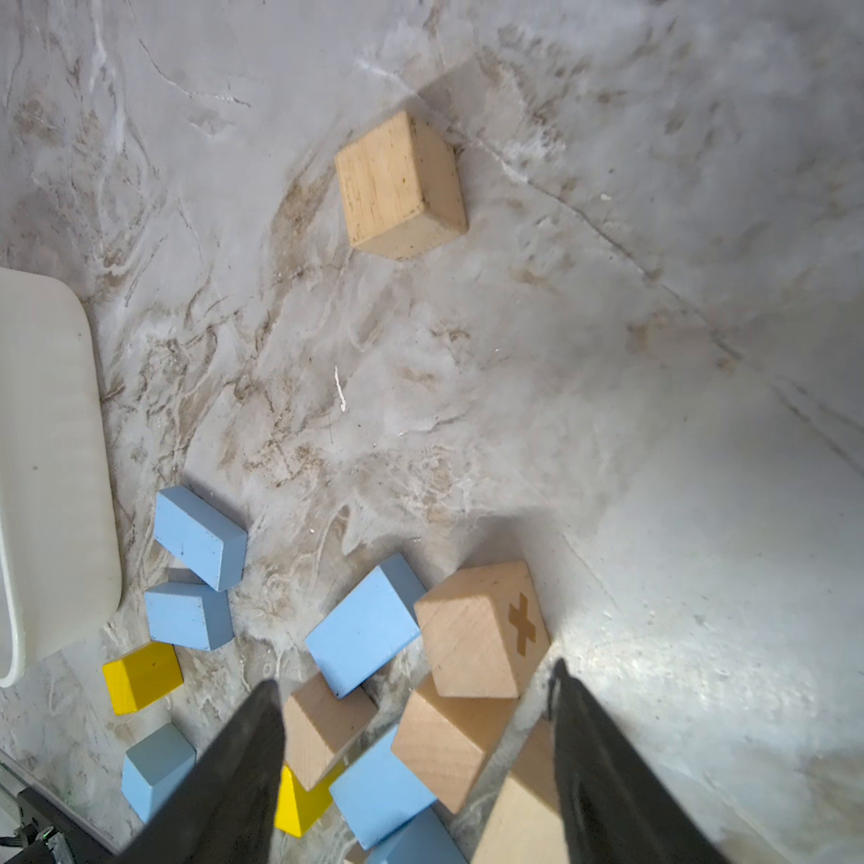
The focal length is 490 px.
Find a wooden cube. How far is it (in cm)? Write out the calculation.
Location: (398, 175)
Opposite edges: (342, 196), (456, 175)
Span in the image = √((456 - 342)² + (196 - 175)²) = 116 px
Actual span ≈ 3.8 cm
Depth = focal length · actual span / span in the image = 490 · 3.8 / 116 = 16.1 cm
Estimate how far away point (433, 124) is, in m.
0.171
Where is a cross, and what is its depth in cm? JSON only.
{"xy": [518, 619], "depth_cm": 15.4}
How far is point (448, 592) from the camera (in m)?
0.158
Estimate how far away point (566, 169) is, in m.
0.148
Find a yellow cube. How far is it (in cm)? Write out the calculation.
Location: (144, 676)
Opposite edges: (131, 652), (154, 701)
Span in the image = √((154 - 131)² + (701 - 652)²) = 54 px
Actual span ≈ 3.0 cm
Depth = focal length · actual span / span in the image = 490 · 3.0 / 54 = 27.2 cm
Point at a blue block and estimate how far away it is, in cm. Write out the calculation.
Location: (369, 625)
Opposite edges: (345, 597), (394, 655)
Span in the image = √((394 - 345)² + (655 - 597)²) = 76 px
Actual span ≈ 2.9 cm
Depth = focal length · actual span / span in the image = 490 · 2.9 / 76 = 18.7 cm
